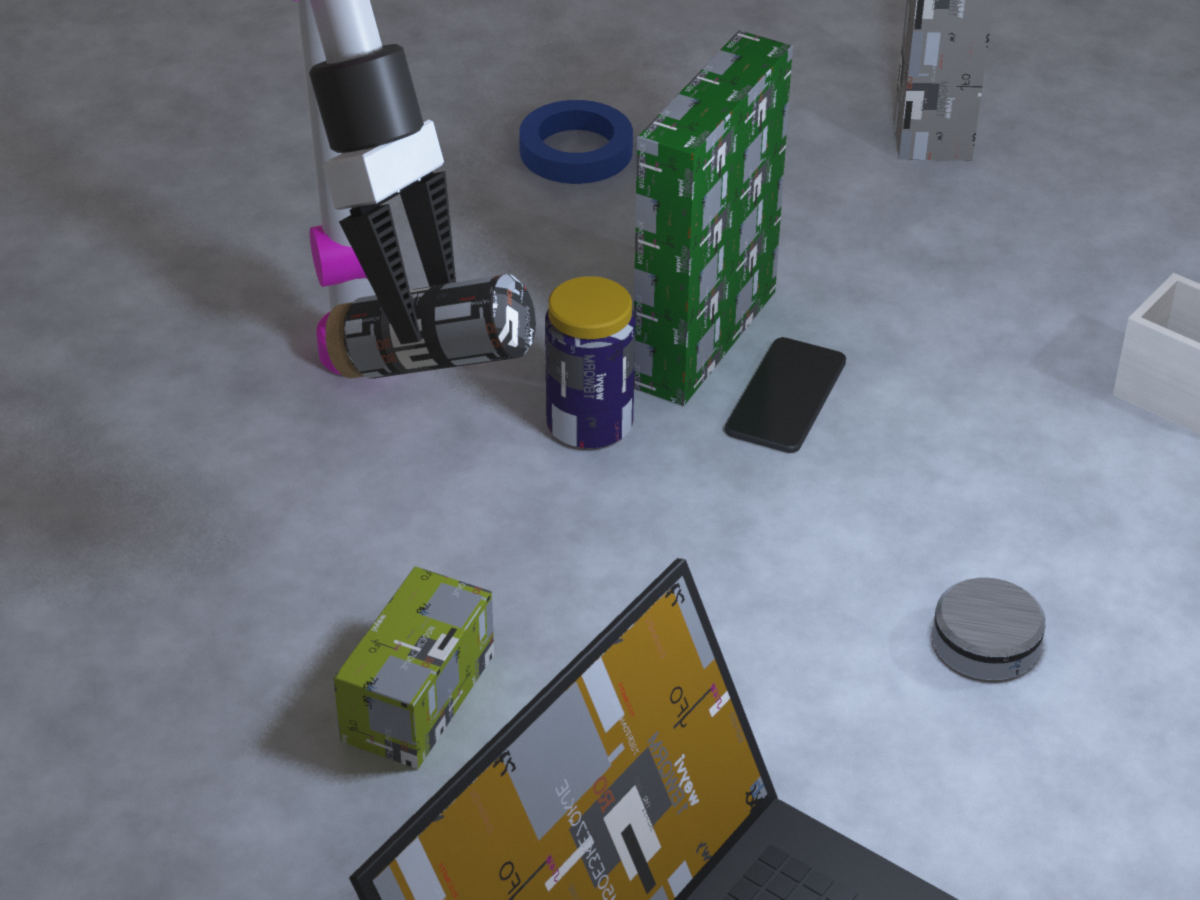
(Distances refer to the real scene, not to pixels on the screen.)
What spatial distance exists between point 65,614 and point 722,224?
63.3cm

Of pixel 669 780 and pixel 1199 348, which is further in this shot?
pixel 1199 348

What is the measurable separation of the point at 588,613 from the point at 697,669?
24.1cm

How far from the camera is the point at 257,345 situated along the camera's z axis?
81.37 inches

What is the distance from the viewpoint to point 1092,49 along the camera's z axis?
2.448 meters

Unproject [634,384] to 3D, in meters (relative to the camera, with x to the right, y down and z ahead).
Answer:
(0.031, -0.058, 2.020)

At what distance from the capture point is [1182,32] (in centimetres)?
247.4

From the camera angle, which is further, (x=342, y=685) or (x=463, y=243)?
(x=463, y=243)

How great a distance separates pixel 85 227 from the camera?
219.9 cm

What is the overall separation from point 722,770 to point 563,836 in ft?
0.535

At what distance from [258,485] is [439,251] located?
360 mm

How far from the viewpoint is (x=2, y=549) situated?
186.8 cm

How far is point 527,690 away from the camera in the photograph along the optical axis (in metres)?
1.756

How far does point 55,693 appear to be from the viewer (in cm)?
175.1

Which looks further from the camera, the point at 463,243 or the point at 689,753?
the point at 463,243

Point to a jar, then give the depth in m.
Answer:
[589, 362], 1.892 m

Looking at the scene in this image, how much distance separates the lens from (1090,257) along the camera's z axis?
217.2cm

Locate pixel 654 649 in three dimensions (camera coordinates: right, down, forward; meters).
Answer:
(0.037, 0.136, 1.556)
